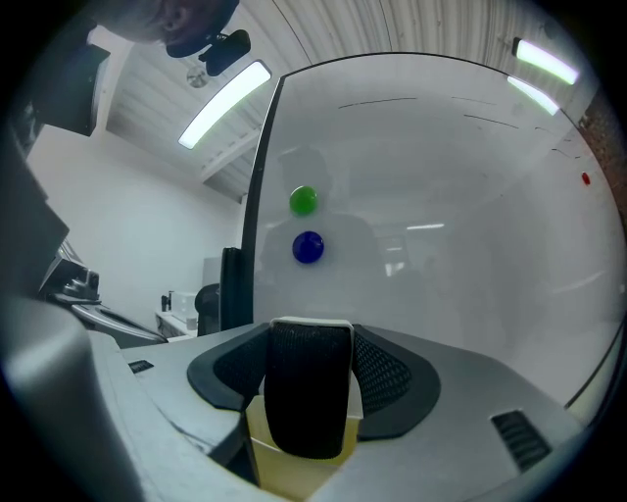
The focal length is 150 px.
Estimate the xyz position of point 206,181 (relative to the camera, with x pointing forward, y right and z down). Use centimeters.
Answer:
(213.0, -190.0, -122.4)

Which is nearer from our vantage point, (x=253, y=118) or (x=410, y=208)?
(x=410, y=208)

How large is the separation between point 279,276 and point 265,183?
123mm

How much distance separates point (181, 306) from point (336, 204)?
1.669 m

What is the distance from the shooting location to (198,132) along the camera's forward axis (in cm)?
102.2

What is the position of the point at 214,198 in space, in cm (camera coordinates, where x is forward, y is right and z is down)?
(227.3, -178.7, -94.3)

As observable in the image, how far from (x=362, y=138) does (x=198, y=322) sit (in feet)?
3.671

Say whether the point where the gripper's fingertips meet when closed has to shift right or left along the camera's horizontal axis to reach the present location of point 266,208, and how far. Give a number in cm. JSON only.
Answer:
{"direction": "left", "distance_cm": 4.8}

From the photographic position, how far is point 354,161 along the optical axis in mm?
142

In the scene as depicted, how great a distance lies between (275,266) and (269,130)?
0.242m

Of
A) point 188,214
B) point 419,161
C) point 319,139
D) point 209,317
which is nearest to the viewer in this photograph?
point 419,161

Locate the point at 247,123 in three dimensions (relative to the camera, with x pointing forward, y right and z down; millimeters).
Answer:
(1425, -840, -1621)

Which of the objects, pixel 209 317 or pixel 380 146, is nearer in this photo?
pixel 380 146

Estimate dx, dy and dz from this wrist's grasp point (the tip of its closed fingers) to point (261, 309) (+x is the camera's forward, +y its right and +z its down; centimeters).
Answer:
(3.4, -4.7, 0.6)

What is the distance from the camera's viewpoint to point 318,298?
0.405 feet

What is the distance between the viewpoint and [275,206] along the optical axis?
16.2cm

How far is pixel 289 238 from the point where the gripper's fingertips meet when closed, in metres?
0.078

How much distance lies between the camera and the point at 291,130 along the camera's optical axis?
7.58 inches

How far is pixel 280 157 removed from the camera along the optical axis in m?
0.182

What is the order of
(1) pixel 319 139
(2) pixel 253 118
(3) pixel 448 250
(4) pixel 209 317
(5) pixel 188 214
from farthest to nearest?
(5) pixel 188 214, (2) pixel 253 118, (4) pixel 209 317, (1) pixel 319 139, (3) pixel 448 250

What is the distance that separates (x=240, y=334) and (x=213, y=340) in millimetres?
19

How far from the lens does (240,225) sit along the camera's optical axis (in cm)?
269.5

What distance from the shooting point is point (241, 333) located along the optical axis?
0.273ft

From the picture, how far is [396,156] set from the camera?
128 mm

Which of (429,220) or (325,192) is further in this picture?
(325,192)

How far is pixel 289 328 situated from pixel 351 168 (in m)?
0.160

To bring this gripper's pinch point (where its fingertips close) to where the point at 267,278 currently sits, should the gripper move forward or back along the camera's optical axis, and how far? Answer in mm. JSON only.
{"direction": "forward", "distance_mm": 38}
